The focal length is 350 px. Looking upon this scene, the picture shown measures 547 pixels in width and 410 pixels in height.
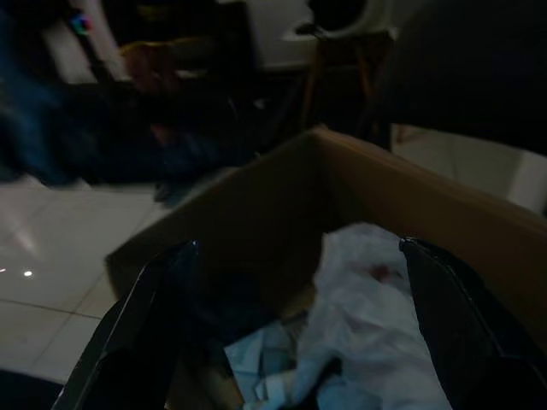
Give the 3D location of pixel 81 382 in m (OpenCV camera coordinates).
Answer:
(-0.034, 0.032, 0.062)

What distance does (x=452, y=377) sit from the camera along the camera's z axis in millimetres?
78

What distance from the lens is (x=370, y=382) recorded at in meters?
0.290

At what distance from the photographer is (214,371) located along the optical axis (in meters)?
0.400

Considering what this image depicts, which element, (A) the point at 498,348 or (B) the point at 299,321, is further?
(B) the point at 299,321

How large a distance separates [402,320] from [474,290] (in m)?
0.230

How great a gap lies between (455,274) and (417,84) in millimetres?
428

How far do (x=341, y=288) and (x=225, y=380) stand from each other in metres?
0.185

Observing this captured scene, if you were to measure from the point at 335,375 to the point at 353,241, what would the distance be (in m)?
0.127

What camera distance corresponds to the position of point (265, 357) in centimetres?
40.3

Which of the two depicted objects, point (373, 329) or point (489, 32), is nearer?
point (373, 329)

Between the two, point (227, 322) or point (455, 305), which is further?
point (227, 322)

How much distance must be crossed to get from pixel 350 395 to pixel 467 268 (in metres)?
0.275

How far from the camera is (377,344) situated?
286mm

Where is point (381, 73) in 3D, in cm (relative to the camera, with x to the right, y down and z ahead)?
(15.2, -17.6, 48.8)

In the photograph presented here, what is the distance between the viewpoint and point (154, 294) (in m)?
0.079

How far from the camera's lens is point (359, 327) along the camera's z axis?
0.981 ft

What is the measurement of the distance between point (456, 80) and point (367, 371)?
341mm

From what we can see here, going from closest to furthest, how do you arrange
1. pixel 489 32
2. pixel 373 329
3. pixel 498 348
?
pixel 498 348 → pixel 373 329 → pixel 489 32

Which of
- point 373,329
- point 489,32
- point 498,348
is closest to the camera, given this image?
point 498,348

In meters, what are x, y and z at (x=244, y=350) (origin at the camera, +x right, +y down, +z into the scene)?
(-0.032, 0.175, 0.407)

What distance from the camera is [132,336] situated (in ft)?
0.228

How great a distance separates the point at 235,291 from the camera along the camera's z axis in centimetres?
45.5
